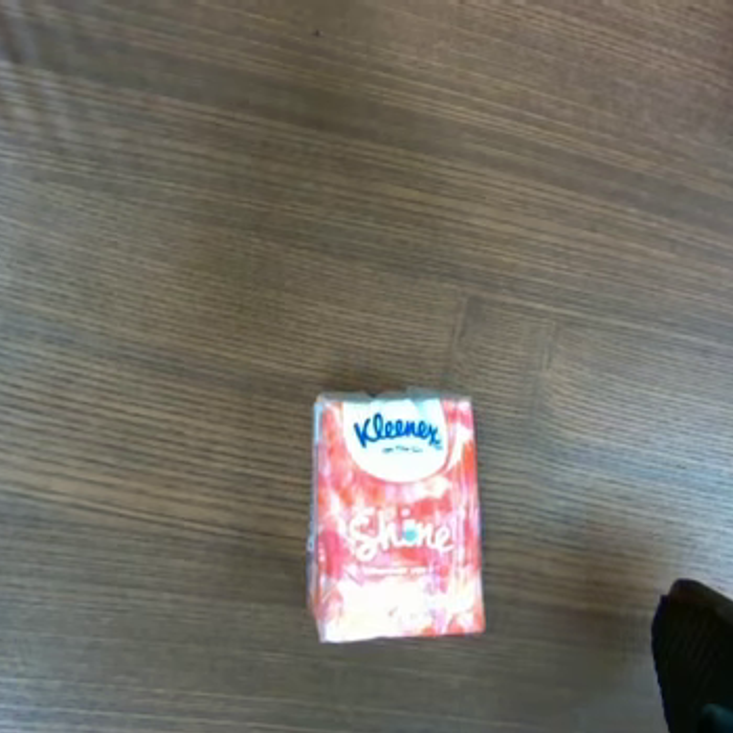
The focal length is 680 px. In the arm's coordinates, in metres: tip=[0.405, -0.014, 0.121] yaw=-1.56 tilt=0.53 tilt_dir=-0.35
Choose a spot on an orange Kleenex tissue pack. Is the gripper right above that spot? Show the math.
Orange Kleenex tissue pack: at (394, 526)
Where the gripper would land: (235, 492)
Error right in the image ≈ 0.046 m
Error up in the image ≈ -0.007 m
Image right, in the arm's axes = (cos(yaw), sin(yaw)) = (cos(-1.56), sin(-1.56)) = (0.011, -1.000)
Image up, in the arm's axes = (-sin(yaw), cos(yaw)) = (1.000, 0.011)
Move = error right × image right + error up × image up = 0.046 × (0.011, -1.000) + (-0.007) × (1.000, 0.011) = (-0.006, -0.046) m
Goal = tip + move = (0.405, -0.014) + (-0.006, -0.046) = (0.399, -0.060) m
Length of the move = √((-0.006)² + (-0.046)²) = 0.046 m
Lined up (within 0.02 m)? 0.046 ≥ 0.02, so no
